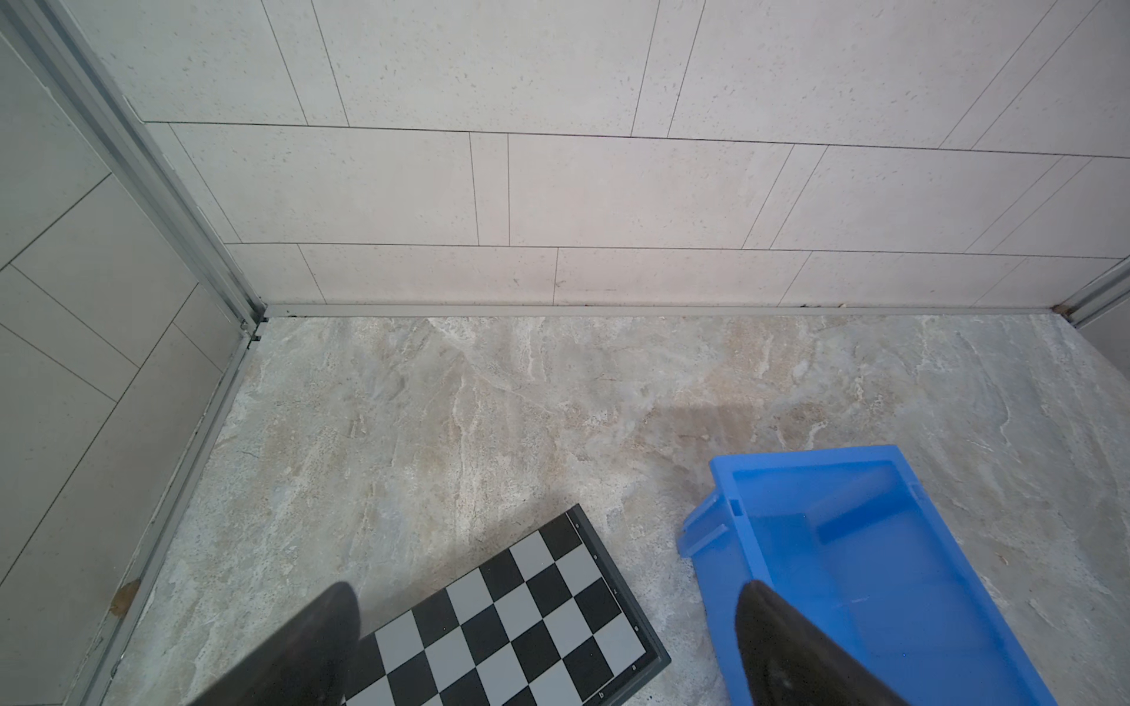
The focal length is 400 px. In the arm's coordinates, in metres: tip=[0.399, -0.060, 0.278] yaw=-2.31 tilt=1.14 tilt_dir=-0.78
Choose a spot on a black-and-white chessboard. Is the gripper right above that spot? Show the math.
Black-and-white chessboard: pixel (535, 630)
Going straight down, the gripper lands at: (533, 655)
Gap right in the image ≈ 0.001 m
Gap up in the image ≈ 0.013 m
Image right, in the arm's axes = (cos(yaw), sin(yaw)) = (cos(-2.31), sin(-2.31)) = (-0.674, -0.739)
Image up, in the arm's axes = (-sin(yaw), cos(yaw)) = (0.739, -0.674)
Move = gap right · image right + gap up · image up = 0.001 · (-0.674, -0.739) + 0.013 · (0.739, -0.674) = (0.009, -0.010) m
Goal = tip + move = (0.399, -0.060) + (0.009, -0.010) = (0.408, -0.070) m
Length of the move = √(0.009² + (-0.010)²) = 0.013 m
Lined up (within 0.02 m)? 0.013 < 0.02, so yes
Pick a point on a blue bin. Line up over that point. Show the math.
Blue bin: pixel (826, 523)
Going straight down, the gripper lands at: (533, 655)
Gap right in the image ≈ 0.270 m
Gap up in the image ≈ 0.094 m
Image right, in the arm's axes = (cos(yaw), sin(yaw)) = (cos(-2.31), sin(-2.31)) = (-0.674, -0.739)
Image up, in the arm's axes = (-sin(yaw), cos(yaw)) = (0.739, -0.674)
Move = gap right · image right + gap up · image up = 0.270 · (-0.674, -0.739) + 0.094 · (0.739, -0.674) = (-0.113, -0.263) m
Goal = tip + move = (0.399, -0.060) + (-0.113, -0.263) = (0.286, -0.323) m
Length of the move = √((-0.113)² + (-0.263)²) = 0.286 m
Lined up before moving (within 0.02 m)? 0.286 ≥ 0.02, so no
